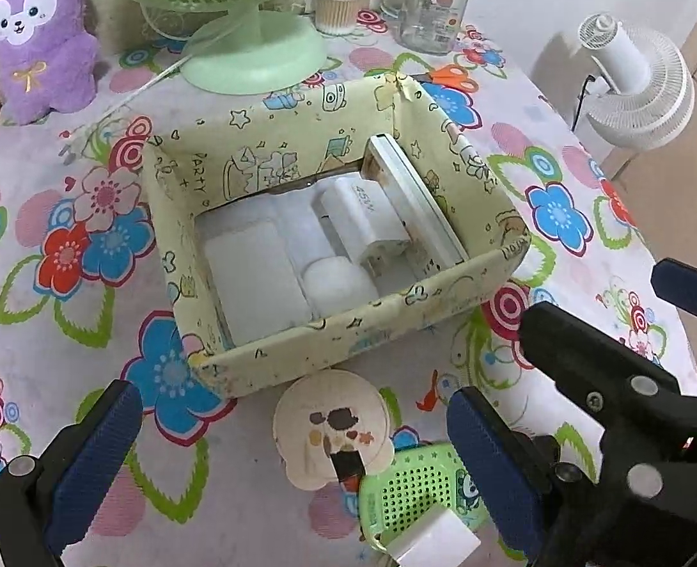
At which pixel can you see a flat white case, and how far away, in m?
(253,270), 0.244 m

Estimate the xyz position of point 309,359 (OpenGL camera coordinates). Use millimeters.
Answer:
(-20, -40, -205)

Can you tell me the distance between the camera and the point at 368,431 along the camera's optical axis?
0.236m

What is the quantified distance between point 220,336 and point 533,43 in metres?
0.832

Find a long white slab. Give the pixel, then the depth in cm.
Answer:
(416, 193), 27.1 cm

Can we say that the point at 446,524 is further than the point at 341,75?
No

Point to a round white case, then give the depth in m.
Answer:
[336, 283], 0.260 m

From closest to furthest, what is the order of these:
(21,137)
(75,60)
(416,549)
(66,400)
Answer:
(416,549), (66,400), (75,60), (21,137)

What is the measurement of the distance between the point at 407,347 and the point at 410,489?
0.099 m

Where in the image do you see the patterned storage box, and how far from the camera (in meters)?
(339, 334), 0.181 meters

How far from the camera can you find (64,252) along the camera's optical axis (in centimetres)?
27.0

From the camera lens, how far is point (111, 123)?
334 millimetres

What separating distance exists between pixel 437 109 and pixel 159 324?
0.814 ft

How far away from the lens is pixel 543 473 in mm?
74

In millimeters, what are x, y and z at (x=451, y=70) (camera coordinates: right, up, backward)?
(137, 263, -429)

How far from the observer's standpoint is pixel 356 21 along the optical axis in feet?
1.506

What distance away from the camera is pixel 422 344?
0.279 m

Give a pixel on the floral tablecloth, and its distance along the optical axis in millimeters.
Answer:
[45, 225], 277 millimeters

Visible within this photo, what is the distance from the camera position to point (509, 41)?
627mm

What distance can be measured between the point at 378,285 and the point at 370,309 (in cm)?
9.4

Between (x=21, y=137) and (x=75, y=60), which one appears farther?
(x=21, y=137)

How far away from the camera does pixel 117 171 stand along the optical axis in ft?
1.013
